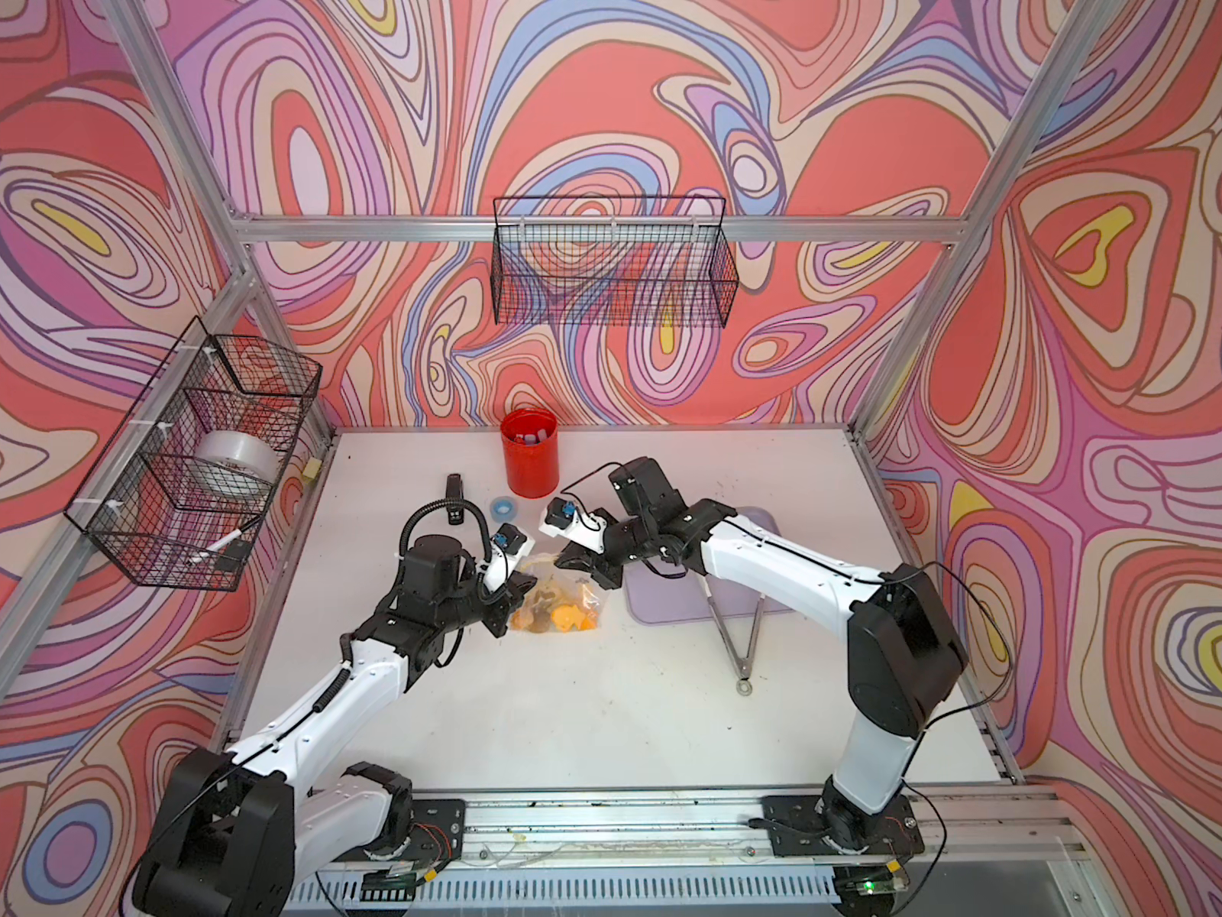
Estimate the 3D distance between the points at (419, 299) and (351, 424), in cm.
36.8
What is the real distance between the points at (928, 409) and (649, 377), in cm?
52.5
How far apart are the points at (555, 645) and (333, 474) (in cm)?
59.8
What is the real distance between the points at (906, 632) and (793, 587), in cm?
10.8
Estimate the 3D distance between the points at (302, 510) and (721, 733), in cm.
89.1
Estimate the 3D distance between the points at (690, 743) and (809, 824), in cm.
17.7
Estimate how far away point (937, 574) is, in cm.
102.2
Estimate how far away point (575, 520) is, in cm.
72.0
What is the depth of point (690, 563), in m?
0.648
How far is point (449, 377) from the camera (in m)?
1.164
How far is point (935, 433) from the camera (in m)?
1.018
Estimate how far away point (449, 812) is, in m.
0.755
